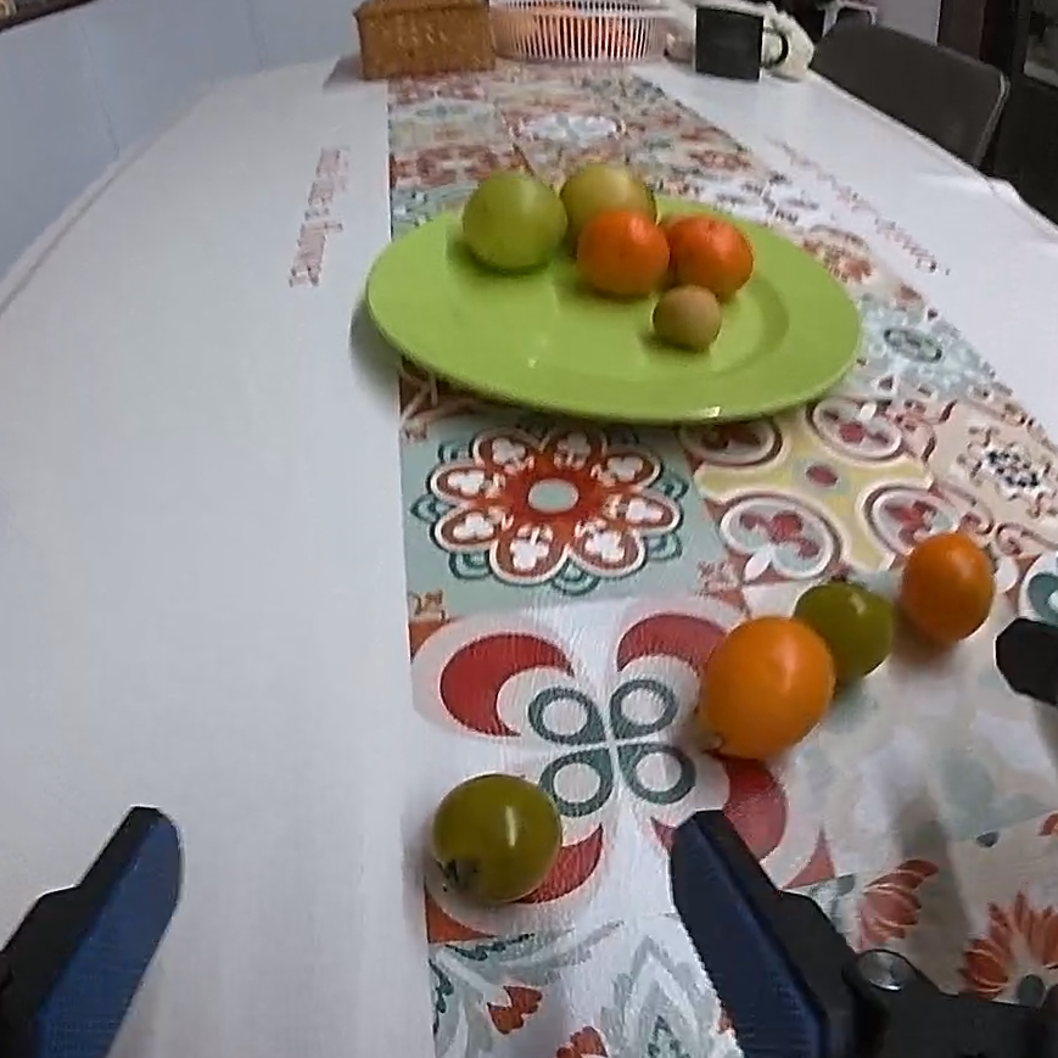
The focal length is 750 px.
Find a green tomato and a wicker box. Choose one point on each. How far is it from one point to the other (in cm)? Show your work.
Green tomato: pixel (496, 828), depth ≈ 14.6 cm
Wicker box: pixel (421, 32), depth ≈ 65.5 cm
Offset in the image plane ≈ 70.6 cm
Depth offset = 65.5 - 14.6 = 50.9 cm
Total distance = √(offset in the image plane² + depth offset²) = √(70.6² + 50.9²) = 87.0 cm
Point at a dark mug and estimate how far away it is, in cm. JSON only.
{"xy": [733, 37], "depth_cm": 62.1}
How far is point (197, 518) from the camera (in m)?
0.248
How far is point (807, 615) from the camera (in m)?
0.175
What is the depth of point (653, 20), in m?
0.683
